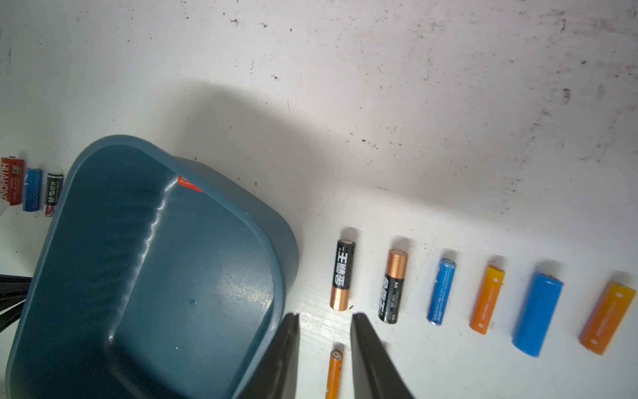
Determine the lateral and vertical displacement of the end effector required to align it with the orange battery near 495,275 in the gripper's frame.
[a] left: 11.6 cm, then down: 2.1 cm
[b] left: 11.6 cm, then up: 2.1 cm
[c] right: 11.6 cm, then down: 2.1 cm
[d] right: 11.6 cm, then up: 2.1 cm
[c]
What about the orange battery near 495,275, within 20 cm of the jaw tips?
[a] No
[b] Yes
[b]
